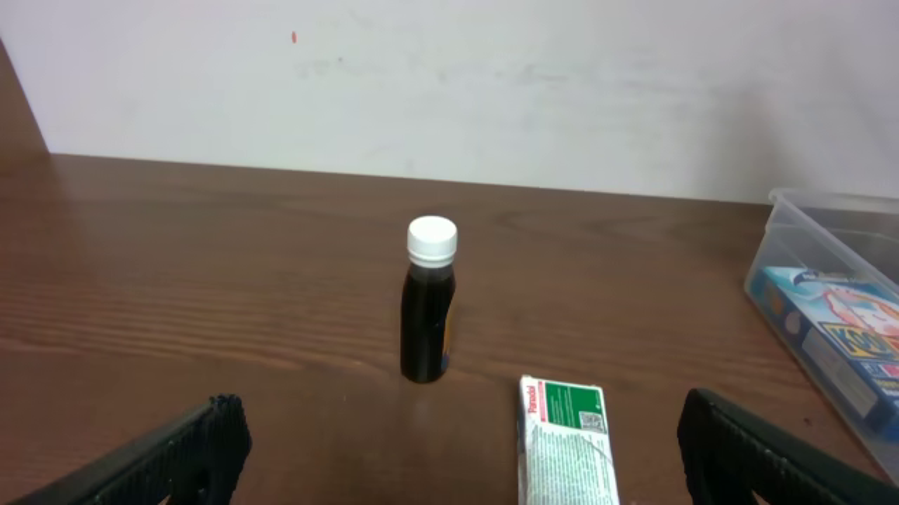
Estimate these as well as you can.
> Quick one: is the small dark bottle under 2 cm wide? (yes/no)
No.
